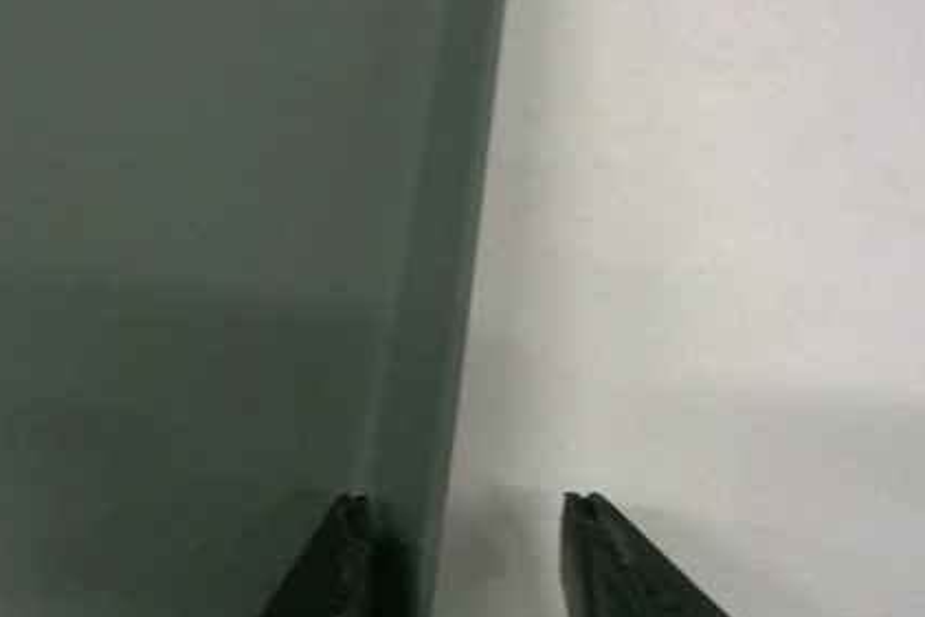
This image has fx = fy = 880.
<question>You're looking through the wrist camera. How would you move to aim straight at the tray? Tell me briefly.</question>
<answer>Getting the TCP in line with the tray takes 2.1in left and 1.4in up.</answer>
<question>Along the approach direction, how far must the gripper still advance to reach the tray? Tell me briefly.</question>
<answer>Looking down the gripper's axis, the fingertips are behind the tray by 1.9in.</answer>
